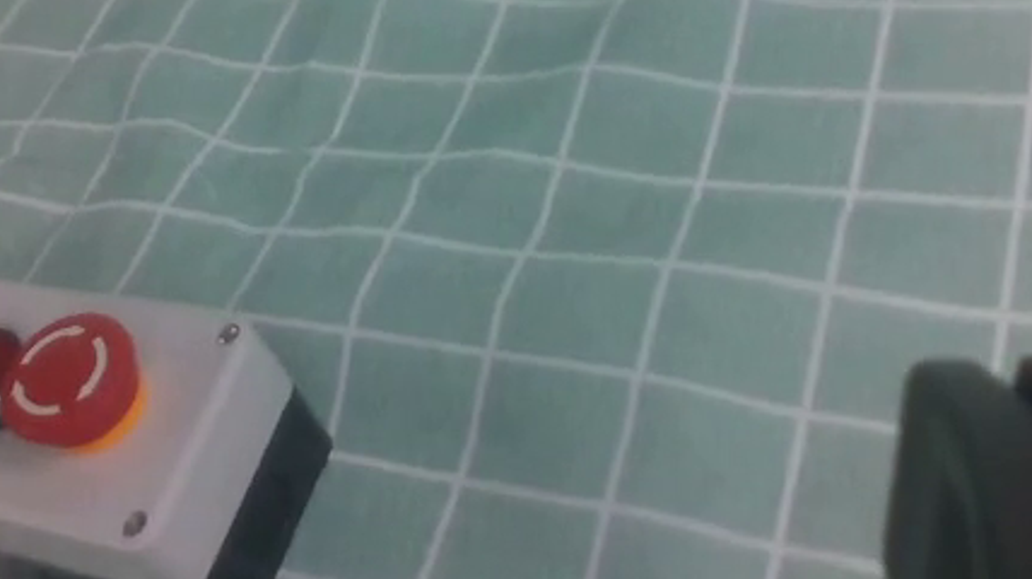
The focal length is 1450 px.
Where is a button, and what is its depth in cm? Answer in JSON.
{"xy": [71, 389], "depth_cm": 38.8}
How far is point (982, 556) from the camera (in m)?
0.07
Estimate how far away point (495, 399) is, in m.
0.45
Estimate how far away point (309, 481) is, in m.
0.43
